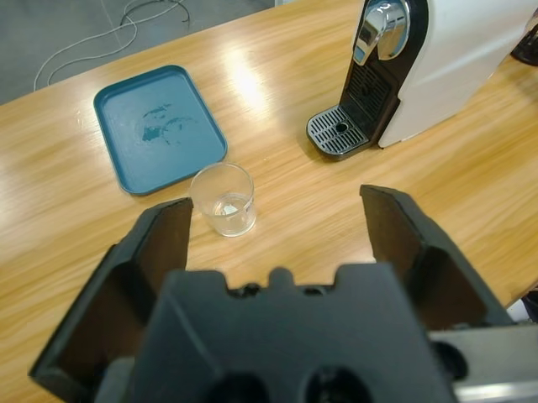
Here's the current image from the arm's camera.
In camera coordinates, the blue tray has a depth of 41.5 cm.
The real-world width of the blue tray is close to 17.2 cm.
